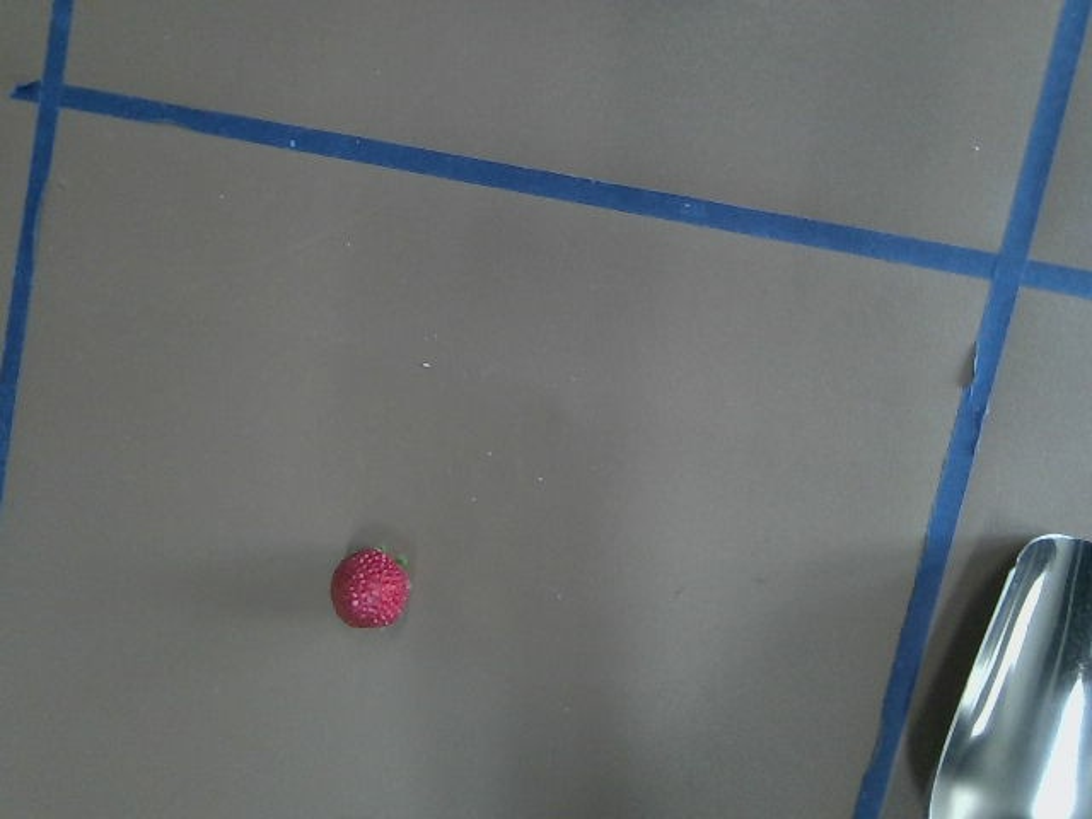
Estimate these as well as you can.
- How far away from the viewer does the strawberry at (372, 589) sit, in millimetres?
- Roughly 311 millimetres
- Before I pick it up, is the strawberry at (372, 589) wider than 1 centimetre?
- Yes
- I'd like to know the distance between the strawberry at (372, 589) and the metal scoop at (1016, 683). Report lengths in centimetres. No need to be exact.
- Roughly 25 centimetres
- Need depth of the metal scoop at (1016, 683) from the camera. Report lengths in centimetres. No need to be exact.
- Roughly 29 centimetres
